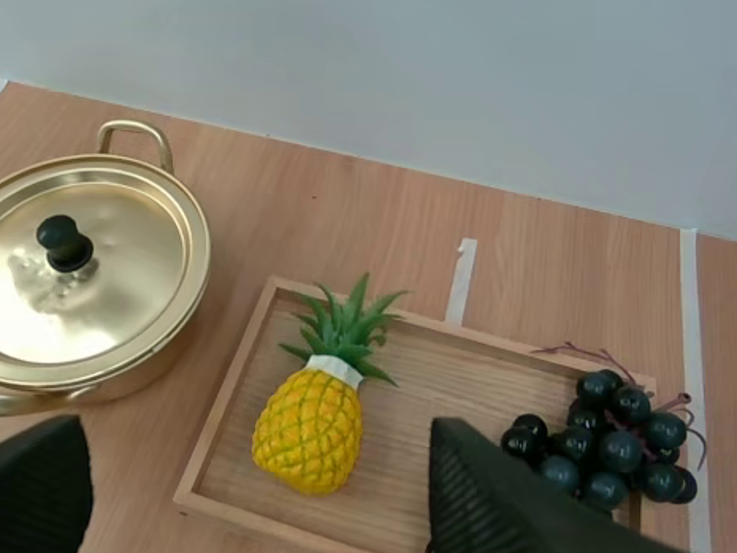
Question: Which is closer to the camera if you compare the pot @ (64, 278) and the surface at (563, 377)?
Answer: The pot @ (64, 278).

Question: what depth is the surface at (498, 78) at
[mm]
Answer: Depth: 426 mm.

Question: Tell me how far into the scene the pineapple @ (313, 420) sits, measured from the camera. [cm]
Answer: Maybe 32.3 cm.

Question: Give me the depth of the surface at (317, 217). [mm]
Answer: About 479 mm from the camera.

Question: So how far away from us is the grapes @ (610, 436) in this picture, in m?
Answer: It's 0.325 m away.

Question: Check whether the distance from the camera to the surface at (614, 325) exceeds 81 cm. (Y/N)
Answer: N.

